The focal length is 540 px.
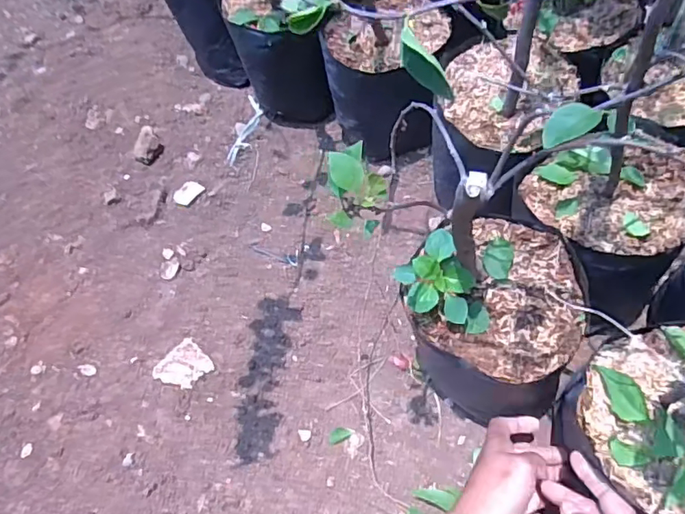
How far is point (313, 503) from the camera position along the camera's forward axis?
556mm

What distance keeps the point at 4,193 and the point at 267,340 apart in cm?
47.7

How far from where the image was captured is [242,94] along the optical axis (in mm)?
842

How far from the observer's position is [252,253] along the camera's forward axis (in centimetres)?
71.8

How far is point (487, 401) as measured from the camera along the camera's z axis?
1.876 ft

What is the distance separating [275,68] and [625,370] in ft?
1.745

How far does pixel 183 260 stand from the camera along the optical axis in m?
0.727

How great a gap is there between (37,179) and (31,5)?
1.320ft

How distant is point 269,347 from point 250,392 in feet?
0.186

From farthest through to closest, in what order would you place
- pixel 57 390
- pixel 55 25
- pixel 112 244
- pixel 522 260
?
pixel 55 25
pixel 112 244
pixel 57 390
pixel 522 260

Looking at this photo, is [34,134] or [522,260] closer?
[522,260]

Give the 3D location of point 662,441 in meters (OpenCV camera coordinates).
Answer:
(0.237, 0.137, 0.396)

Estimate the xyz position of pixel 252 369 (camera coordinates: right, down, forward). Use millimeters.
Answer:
(-105, 132, 636)

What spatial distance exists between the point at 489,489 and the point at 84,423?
0.465 metres

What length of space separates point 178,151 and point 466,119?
45.2cm

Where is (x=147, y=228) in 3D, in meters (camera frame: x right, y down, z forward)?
(-0.271, -0.040, 0.755)

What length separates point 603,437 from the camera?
0.404m

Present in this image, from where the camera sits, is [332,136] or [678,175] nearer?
[678,175]

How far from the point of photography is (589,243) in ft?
1.584

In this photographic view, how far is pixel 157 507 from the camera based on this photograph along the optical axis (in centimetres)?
57.7

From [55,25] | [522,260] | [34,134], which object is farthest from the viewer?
[55,25]

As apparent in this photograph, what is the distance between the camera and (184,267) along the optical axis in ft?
2.370

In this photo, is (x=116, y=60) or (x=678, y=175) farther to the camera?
(x=116, y=60)
